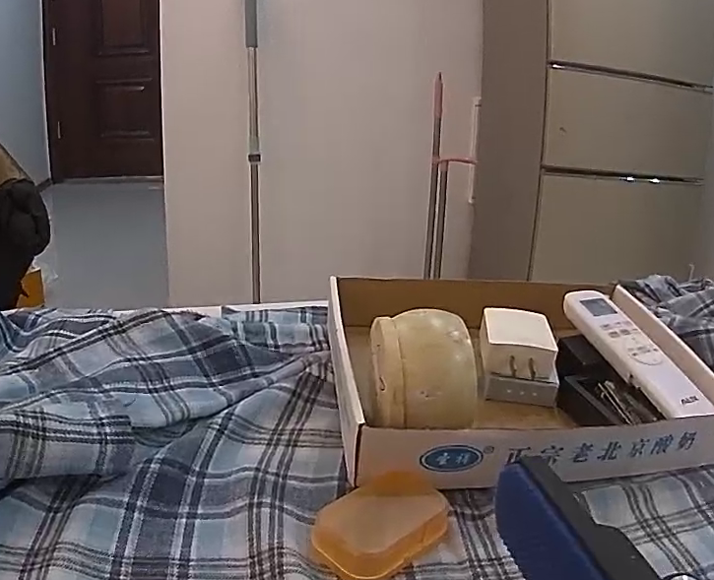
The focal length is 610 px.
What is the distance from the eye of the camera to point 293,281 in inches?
73.10

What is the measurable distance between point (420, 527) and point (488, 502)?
2.18 inches

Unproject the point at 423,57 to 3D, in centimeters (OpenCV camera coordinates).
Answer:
(21.4, -67.4, 168.1)

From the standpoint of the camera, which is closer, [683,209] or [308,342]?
[308,342]

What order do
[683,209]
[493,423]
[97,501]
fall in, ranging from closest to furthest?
[97,501], [493,423], [683,209]

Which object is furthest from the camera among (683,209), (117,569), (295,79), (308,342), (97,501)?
(295,79)

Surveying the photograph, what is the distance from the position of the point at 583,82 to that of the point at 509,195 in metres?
0.388

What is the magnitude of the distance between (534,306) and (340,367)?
19.4 cm

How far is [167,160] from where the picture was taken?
5.472ft

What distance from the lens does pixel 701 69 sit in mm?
1313

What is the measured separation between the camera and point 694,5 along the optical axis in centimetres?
124.7

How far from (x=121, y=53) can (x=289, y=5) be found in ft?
9.150

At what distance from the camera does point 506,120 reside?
156.2 cm

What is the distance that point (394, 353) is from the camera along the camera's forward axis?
0.289 metres

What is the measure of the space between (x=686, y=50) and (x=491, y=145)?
0.636m

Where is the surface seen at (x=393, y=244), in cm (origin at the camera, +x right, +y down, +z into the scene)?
(11.4, -13.8, 186.3)

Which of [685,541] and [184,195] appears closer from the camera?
[685,541]

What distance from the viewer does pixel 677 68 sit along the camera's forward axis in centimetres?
130.4

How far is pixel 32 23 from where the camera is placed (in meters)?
3.469

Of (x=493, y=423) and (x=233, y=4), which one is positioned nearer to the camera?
(x=493, y=423)

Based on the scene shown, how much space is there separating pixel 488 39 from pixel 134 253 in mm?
1911

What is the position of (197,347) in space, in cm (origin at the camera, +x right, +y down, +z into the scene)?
(-10.1, 3.7, 37.5)

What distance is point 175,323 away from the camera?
376mm
